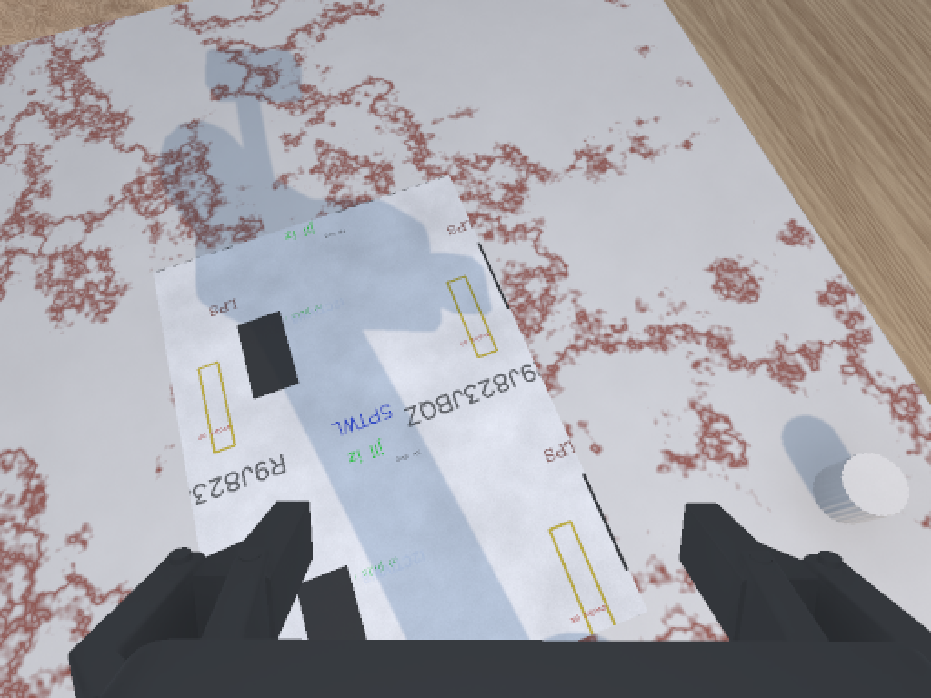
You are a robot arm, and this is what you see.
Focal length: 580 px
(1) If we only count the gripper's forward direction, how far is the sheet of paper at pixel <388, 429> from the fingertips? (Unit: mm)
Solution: Roughly 175 mm.
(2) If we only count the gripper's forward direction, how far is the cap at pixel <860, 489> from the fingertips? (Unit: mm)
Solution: Roughly 115 mm.
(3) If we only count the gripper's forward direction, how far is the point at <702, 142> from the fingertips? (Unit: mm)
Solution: Roughly 289 mm.
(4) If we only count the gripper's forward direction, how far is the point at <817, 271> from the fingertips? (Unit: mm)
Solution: Roughly 221 mm.
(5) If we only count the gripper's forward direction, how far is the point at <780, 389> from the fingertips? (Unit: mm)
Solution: Roughly 176 mm.
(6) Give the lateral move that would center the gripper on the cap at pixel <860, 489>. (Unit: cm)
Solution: Right 18.2 cm.
